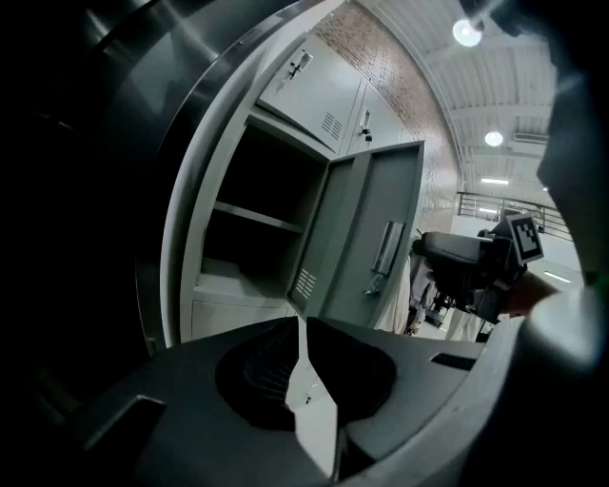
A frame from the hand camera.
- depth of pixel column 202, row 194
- 24.4 centimetres
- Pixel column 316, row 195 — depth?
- 38.8 centimetres
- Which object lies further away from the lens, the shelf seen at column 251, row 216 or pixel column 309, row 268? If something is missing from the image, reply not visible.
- pixel column 309, row 268
